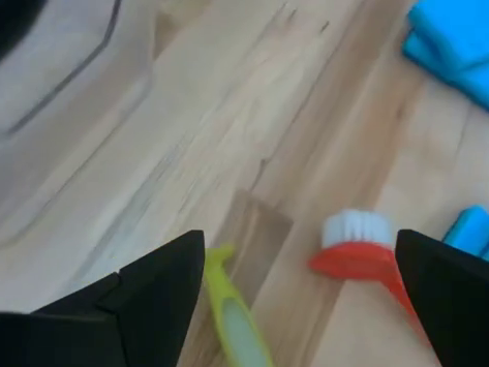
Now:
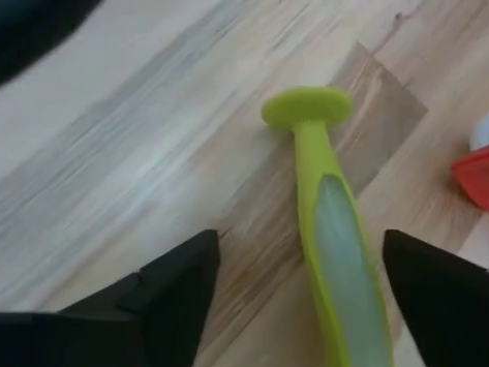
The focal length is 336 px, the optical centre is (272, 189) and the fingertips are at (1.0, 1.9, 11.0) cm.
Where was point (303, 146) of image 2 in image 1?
[210, 282]
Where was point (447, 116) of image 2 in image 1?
[306, 220]
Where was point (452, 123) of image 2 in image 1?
[312, 223]
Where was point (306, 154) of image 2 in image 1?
[215, 286]
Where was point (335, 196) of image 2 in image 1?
[234, 310]
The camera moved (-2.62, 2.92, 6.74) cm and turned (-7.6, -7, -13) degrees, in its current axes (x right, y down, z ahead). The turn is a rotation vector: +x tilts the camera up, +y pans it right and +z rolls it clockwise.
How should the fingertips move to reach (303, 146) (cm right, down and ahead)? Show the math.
Match in image 1: (210, 282)
Lens distortion: small
With the camera's turn undone = (210, 282) rotated by (7.6, 7, 13) degrees = (239, 224)
Parallax in y = 224 - 146 = 78 px
Pixels from centre = 224 - 189 = 35 px
Depth = (focal length * move down - pixels from centre * move ahead) / parallax = (336 * 2.92 - 35 * 6.74) / 78 = (981.12 - 235.9) / 78 = 745.22 / 78 = 9.6 cm
Right of the camera = (x - centre x) * depth / focal length = (303 - 272) * 9.6 / 336 = 0.9 cm
Down from the camera = (y - centre y) * depth / focal length = (146 - 189) * 9.6 / 336 = -1.2 cm
Offset = (right, down, depth) - fingertips = (0.9, -1.2, 9.6) - (1.0, 1.9, 11.0) = (-0.1, -3.1, -1.4) cm
Would the fingertips close on that exact spot? no
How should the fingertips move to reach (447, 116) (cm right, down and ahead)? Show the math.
Match in image 1: (306, 220)
Lens distortion: small
With the camera's turn undone = (306, 220) rotated by (7.6, 7, 13) degrees = (345, 187)
Parallax in x = 345 - 447 = -102 px
Pixels from centre = 345 - 272 = 73 px
Depth = (focal length * move right - pixels from centre * move ahead) / parallax = (336 * (-2.62) - 73 * 6.74) / (-102) = (-880.32 - 492.02) / (-102) = -1372.34 / (-102) = 13.5 cm
Right of the camera = (x - centre x) * depth / focal length = (447 - 272) * 13.5 / 336 = 7.0 cm
Down from the camera = (y - centre y) * depth / focal length = (116 - 189) * 13.5 / 336 = -2.9 cm
Offset = (right, down, depth) - fingertips = (7.0, -2.9, 13.5) - (1.0, 1.9, 11.0) = (6.0, -4.8, 2.5) cm
Would the fingertips close on that exact spot? no
